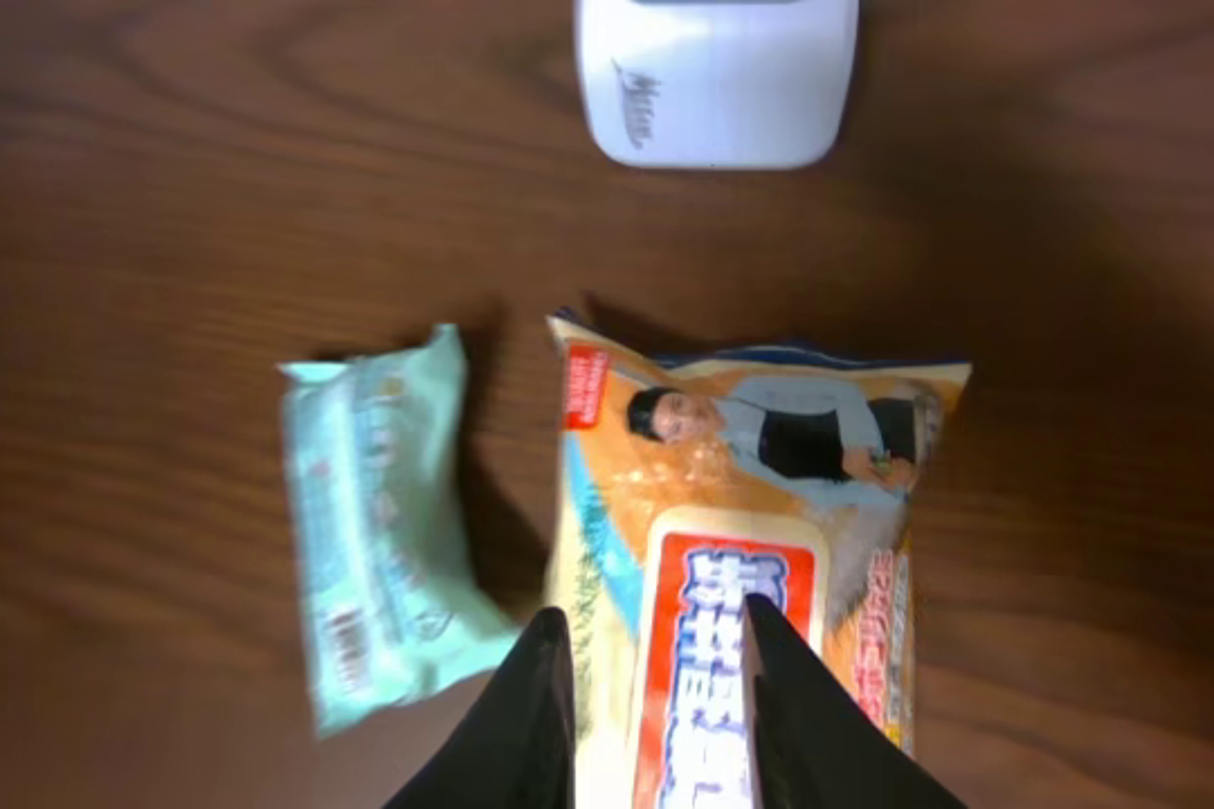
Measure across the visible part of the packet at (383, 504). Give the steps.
Real size: about 10.6 cm
Opposite edges: (356, 361), (420, 698)
Size in pixels = sqrt((420 - 356)^2 + (698 - 361)^2) = 343 px
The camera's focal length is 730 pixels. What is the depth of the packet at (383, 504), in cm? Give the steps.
Distance from the camera = focal length * real size / size in pixels = 730 * 10.6 / 343 = 22.6 cm
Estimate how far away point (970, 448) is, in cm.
24.5
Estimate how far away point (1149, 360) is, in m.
0.247
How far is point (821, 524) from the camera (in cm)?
17.7
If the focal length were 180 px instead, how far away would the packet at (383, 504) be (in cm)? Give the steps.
Distance from the camera = focal length * real size / size in pixels = 180 * 10.6 / 343 = 5.6 cm
